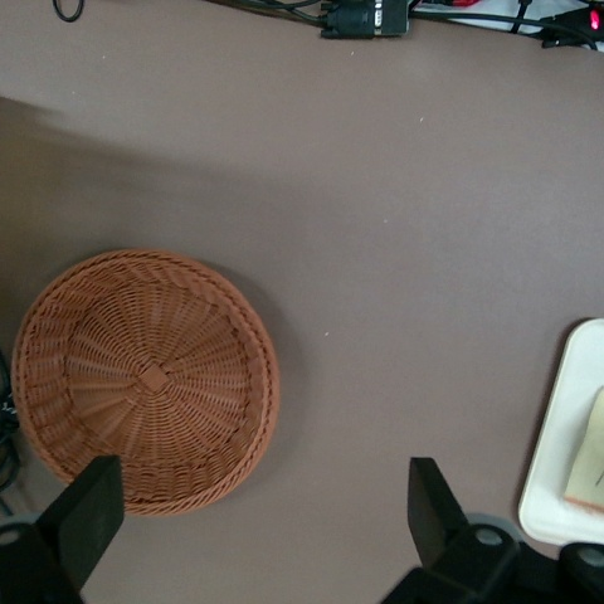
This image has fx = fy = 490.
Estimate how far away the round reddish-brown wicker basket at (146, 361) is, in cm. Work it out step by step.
Real size ≈ 28.7 cm
Edges: (25, 320), (268, 439)
Apparent size = sqrt((268 - 25)^2 + (439 - 320)^2) = 271 px
Distance from the camera = focal length * real size / apparent size = 490 * 28.7 / 271 = 51.9 cm
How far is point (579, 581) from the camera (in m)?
0.090
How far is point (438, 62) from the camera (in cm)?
51.8
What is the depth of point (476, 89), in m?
0.519
